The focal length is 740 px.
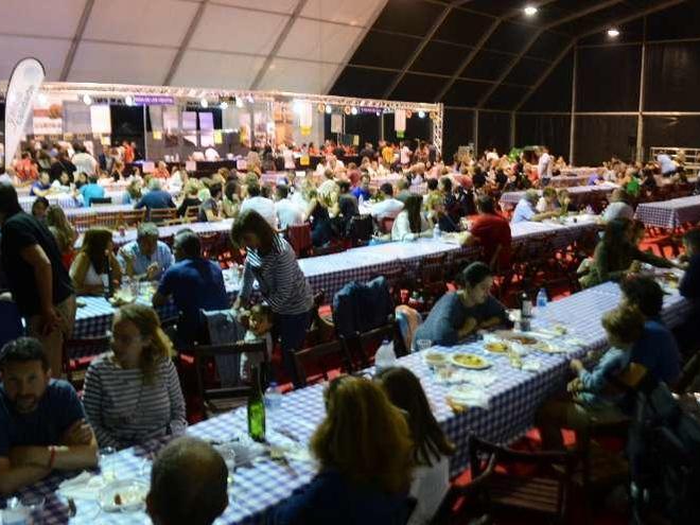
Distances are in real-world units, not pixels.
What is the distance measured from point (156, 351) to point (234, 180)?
351 inches

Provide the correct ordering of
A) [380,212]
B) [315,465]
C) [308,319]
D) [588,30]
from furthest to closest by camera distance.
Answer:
[588,30], [380,212], [308,319], [315,465]

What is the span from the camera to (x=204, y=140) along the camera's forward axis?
21.4 meters

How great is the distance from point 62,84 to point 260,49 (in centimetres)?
691

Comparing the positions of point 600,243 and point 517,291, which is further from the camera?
point 517,291

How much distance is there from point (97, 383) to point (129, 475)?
2.16 ft

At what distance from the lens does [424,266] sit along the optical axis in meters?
7.09

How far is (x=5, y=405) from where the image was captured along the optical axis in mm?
2851

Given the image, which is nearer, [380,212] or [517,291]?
[517,291]

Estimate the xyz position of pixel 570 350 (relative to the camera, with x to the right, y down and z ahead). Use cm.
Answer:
(133, 53, 448)

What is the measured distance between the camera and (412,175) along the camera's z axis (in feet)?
55.9

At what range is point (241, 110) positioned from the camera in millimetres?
22288

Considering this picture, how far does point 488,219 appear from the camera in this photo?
322 inches

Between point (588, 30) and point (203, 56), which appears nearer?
point (203, 56)

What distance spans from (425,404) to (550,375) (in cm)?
158

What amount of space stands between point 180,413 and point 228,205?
25.7 ft

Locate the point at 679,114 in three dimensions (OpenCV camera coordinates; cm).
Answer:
(1125, -507, 2519)

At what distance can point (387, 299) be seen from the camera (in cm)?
563

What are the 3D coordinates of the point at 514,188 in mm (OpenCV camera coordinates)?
(3968, -1785, 17814)

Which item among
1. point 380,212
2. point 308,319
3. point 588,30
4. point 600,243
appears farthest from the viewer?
point 588,30

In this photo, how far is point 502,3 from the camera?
22.4 m

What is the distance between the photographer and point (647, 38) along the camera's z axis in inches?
1009

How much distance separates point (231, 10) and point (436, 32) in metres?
7.39
